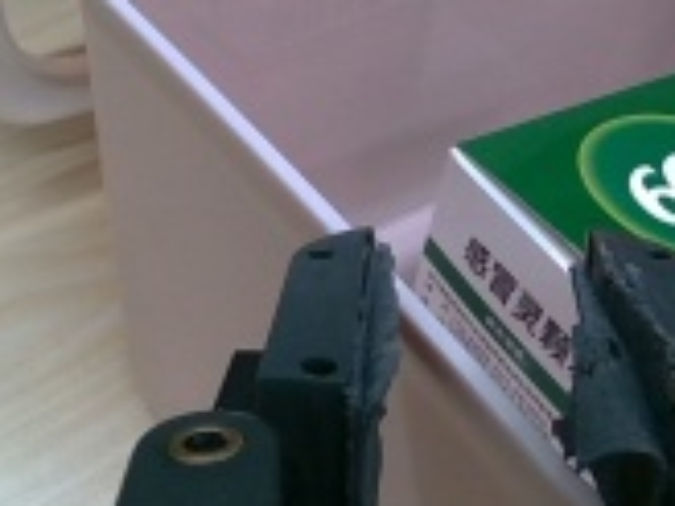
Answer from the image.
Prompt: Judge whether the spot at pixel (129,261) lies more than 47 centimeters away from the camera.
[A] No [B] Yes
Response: A

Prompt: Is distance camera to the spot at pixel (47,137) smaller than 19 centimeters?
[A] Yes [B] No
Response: B

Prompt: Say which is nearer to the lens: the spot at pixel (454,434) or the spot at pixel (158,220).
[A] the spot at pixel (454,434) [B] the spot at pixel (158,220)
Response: A

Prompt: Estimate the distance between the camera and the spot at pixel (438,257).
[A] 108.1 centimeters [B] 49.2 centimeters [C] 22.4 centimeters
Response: C

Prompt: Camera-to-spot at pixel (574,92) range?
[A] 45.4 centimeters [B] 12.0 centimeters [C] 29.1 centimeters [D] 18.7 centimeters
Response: C

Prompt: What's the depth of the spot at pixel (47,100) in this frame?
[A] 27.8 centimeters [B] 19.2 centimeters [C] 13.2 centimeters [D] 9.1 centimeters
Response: A

